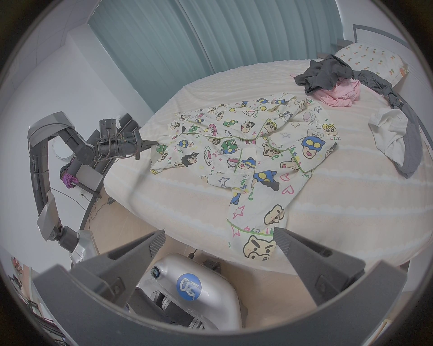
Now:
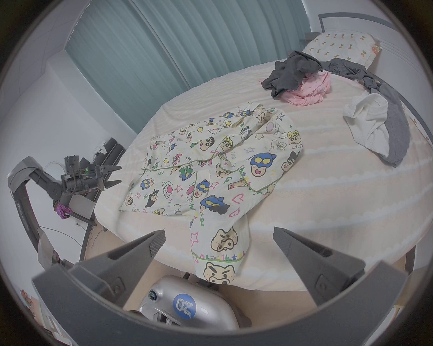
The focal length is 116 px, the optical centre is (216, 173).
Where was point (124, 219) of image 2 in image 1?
[141, 188]
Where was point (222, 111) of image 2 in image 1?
[254, 96]
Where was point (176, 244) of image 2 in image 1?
[203, 217]
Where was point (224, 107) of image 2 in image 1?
[256, 94]
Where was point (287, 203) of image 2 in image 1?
[320, 188]
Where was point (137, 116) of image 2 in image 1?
[155, 95]
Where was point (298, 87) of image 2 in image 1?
[332, 89]
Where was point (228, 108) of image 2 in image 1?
[261, 95]
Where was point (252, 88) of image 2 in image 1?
[284, 81]
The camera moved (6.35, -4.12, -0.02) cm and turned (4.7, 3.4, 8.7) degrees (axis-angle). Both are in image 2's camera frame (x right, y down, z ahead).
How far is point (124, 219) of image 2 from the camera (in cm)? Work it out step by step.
In image 1: (141, 188)
Lens distortion: too large to triangulate
Estimated depth ≈ 35.1 cm
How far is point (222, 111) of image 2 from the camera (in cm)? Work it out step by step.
In image 1: (254, 96)
Lens distortion: too large to triangulate
Estimated depth ≈ 47.4 cm
